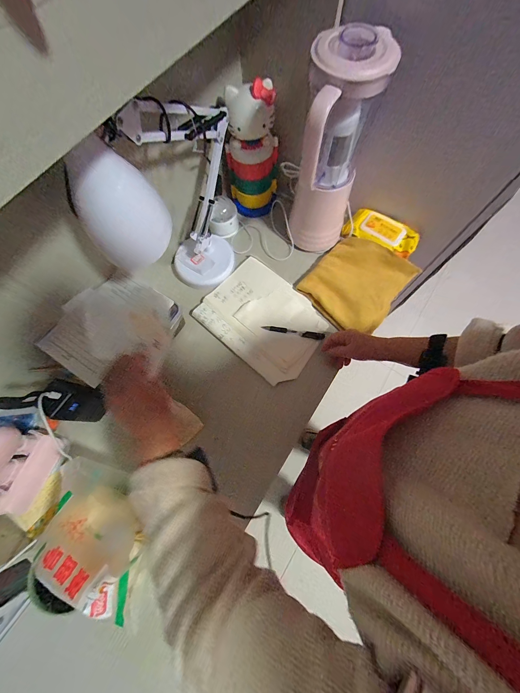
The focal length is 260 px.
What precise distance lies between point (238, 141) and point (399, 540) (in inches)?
27.34

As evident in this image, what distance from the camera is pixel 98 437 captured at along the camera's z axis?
54.2cm

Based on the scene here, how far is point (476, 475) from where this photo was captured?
18.0 cm

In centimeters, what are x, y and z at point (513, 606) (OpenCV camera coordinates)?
(11.8, 12.1, 12.2)

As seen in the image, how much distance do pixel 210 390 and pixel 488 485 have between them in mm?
475

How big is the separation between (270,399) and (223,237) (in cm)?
42.3

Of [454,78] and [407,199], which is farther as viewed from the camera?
[407,199]

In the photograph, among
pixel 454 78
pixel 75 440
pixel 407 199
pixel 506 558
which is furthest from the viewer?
pixel 407 199

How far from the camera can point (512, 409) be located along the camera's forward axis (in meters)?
0.193

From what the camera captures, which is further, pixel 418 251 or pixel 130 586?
pixel 418 251

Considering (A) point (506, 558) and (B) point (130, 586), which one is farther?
(B) point (130, 586)

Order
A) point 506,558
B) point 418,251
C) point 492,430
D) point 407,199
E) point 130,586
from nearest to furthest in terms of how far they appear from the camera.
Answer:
point 506,558 < point 492,430 < point 130,586 < point 407,199 < point 418,251

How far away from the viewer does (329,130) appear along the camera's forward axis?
42.0 centimetres

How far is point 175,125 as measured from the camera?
40.5 cm

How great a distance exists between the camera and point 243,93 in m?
0.492

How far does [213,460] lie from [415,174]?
71.0 cm

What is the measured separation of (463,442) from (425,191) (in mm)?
586

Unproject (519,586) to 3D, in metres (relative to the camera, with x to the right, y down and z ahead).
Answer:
(0.122, 0.113, 0.123)

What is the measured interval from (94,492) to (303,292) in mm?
552

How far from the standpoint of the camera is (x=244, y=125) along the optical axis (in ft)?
1.692

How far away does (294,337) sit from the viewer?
0.583m

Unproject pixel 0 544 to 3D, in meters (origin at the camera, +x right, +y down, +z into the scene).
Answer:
(-0.447, 0.341, 0.450)

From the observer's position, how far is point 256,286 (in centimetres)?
62.6
